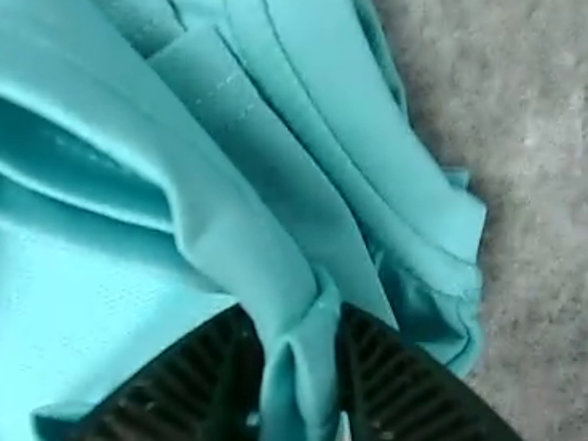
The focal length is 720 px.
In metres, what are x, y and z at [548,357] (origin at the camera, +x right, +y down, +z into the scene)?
(0.066, 0.035, 0.189)

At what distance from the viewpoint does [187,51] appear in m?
0.144

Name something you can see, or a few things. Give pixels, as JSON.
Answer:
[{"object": "teal shirt", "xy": [69, 221]}]

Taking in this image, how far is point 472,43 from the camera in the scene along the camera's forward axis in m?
0.159

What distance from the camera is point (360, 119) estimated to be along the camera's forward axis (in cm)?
14.7

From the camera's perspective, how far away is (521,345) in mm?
188

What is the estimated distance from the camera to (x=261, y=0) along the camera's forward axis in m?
0.142

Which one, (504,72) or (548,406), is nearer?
(504,72)

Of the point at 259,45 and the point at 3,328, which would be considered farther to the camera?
the point at 3,328

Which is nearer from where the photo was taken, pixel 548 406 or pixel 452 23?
pixel 452 23

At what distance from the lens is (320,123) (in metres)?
0.147

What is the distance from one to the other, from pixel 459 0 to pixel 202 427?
106 mm

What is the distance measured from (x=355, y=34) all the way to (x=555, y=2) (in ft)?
0.154

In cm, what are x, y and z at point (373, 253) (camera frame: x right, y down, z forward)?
(1.7, 0.7, 15.6)

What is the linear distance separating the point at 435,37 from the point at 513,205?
45 millimetres

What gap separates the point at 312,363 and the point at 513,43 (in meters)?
0.087

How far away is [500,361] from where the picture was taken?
19.0cm

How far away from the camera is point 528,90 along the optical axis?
0.162 m
